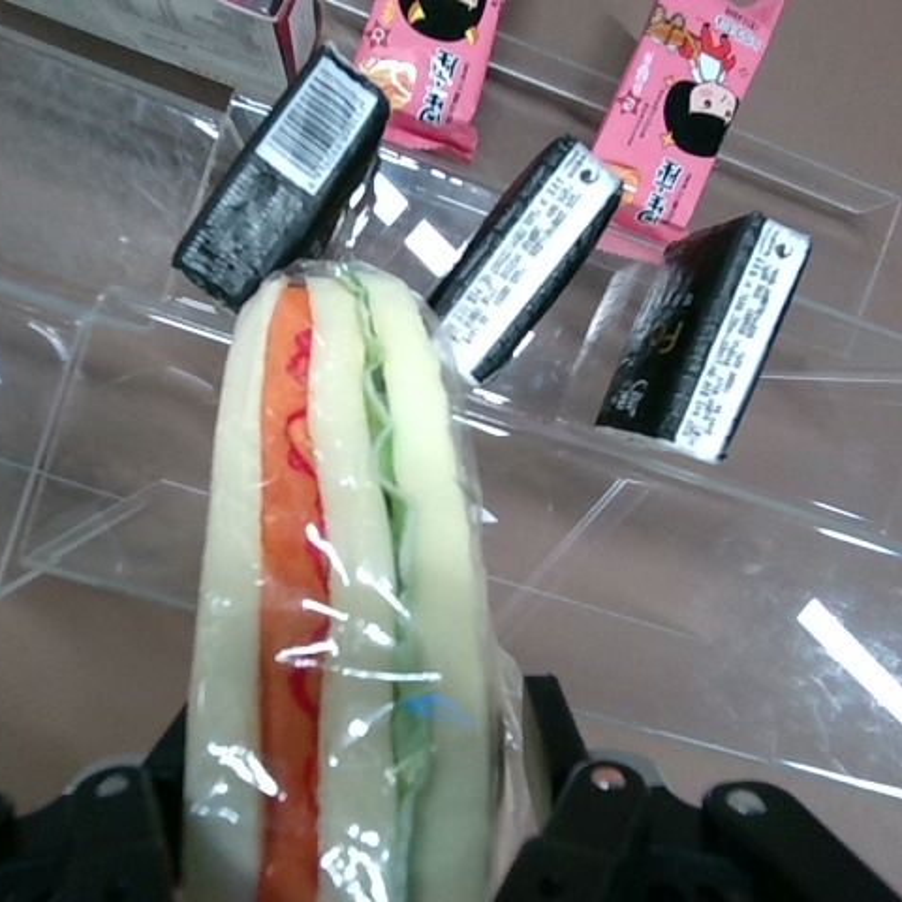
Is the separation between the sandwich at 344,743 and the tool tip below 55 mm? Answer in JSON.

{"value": true}

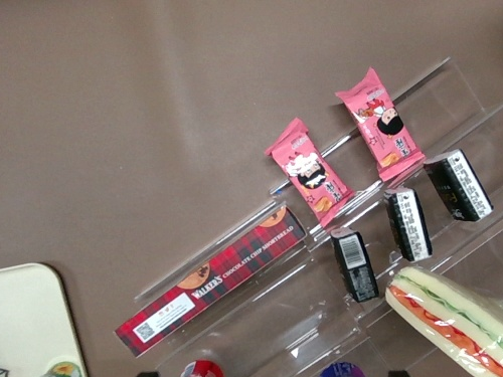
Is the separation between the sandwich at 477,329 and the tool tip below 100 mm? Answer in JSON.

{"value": false}

